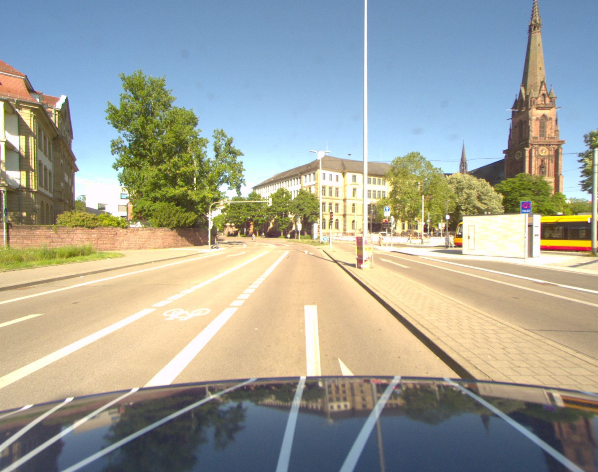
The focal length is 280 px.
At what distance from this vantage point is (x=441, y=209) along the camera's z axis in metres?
60.7

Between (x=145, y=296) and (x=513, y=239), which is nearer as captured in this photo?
(x=145, y=296)

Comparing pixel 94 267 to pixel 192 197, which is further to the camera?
pixel 192 197

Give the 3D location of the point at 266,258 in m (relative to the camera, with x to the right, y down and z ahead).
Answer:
(-2.21, 1.54, 19.16)

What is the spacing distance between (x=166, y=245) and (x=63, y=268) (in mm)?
17265

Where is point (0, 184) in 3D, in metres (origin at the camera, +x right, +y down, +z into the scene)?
(-28.20, -4.90, 27.02)

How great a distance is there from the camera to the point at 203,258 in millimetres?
20521

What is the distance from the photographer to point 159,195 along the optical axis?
31771 millimetres

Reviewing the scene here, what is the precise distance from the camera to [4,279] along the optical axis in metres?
10.8

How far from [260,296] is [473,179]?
72105 millimetres

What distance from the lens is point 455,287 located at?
842 cm

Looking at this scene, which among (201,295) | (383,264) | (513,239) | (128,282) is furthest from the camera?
(513,239)

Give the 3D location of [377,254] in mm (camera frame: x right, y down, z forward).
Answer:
(6272, 1452, 21908)

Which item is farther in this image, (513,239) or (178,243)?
(178,243)

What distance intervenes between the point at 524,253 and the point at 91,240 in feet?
107

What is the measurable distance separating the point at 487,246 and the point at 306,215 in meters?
53.0

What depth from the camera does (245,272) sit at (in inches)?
501

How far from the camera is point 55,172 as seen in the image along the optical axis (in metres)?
40.1

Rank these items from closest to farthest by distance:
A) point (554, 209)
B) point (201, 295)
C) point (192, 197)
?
point (201, 295)
point (192, 197)
point (554, 209)

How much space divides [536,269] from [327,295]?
11.2 metres

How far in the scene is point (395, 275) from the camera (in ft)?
34.4

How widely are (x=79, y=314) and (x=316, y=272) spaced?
797 cm

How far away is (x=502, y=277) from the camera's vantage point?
35.5ft
